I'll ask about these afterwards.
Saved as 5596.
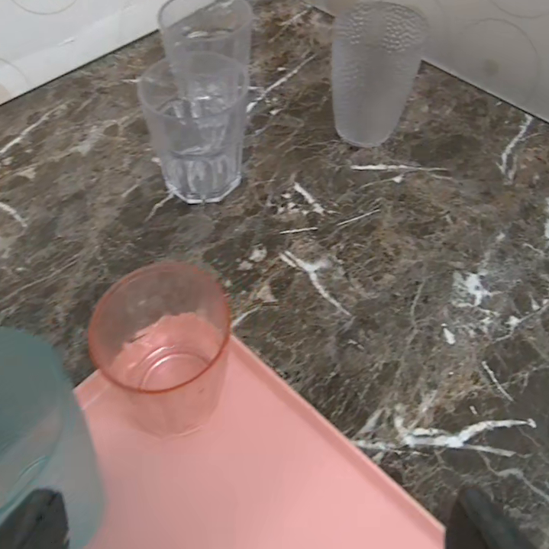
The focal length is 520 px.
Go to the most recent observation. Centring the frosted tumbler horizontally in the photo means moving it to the left.
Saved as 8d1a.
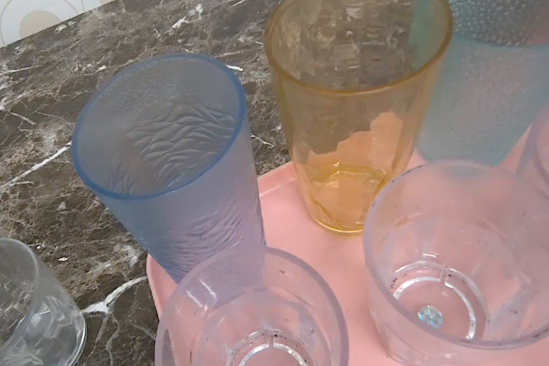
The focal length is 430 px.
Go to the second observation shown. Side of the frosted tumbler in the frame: left.
